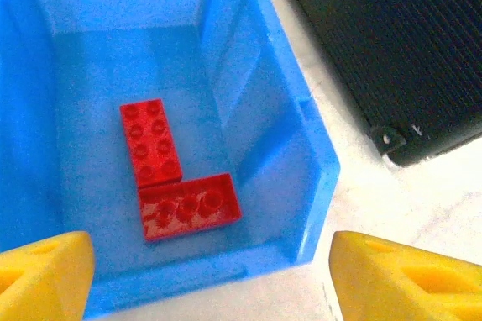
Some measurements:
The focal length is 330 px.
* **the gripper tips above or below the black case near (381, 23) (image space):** below
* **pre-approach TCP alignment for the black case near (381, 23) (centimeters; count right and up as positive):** [+13.2, +3.3]
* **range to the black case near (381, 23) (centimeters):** 24.9
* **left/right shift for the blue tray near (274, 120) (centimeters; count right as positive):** +3.6
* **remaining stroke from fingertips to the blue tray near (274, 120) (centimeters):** 9.8
